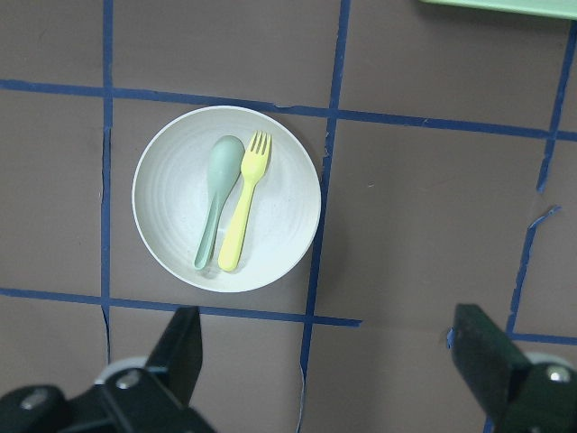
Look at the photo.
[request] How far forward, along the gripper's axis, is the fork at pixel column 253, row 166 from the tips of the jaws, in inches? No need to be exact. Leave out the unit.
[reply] 11
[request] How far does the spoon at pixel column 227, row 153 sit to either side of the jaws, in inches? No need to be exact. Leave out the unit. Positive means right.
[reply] -4
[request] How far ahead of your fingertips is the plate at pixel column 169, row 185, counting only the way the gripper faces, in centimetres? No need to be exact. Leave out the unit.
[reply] 30
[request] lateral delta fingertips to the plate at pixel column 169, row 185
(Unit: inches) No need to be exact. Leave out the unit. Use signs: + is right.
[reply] -6
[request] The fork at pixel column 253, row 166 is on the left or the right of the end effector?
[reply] left
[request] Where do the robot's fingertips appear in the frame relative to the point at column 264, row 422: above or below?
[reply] above
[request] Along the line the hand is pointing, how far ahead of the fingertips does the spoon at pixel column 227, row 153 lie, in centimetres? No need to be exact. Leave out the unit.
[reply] 29
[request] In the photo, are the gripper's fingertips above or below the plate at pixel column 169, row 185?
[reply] below
